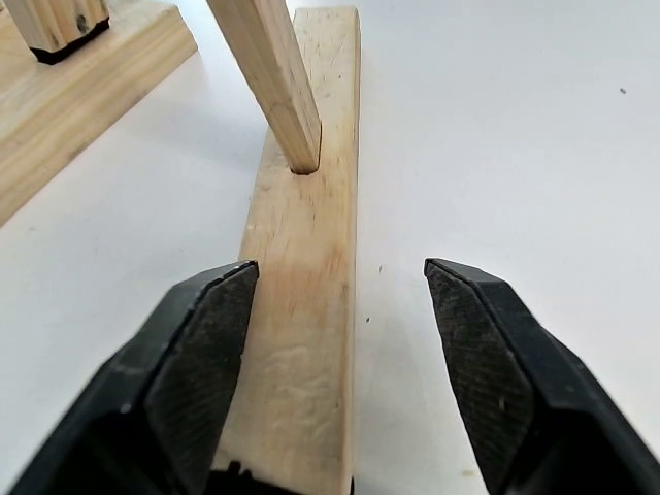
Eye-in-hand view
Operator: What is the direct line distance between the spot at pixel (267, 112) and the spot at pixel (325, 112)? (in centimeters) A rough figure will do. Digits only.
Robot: 4
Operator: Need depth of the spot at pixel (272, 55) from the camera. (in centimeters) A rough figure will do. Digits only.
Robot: 7
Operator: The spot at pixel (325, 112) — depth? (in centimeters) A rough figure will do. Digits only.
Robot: 13
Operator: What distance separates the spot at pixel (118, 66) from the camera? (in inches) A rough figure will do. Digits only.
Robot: 6
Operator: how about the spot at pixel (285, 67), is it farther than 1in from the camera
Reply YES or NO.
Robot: YES
